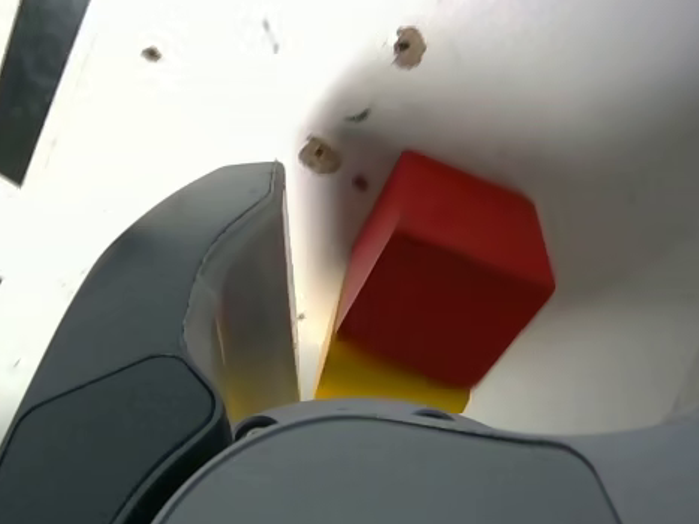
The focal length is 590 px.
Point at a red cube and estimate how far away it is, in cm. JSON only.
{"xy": [451, 273], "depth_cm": 13.5}
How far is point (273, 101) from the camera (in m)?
0.165
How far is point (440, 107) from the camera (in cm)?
15.5
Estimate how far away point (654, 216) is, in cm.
15.7
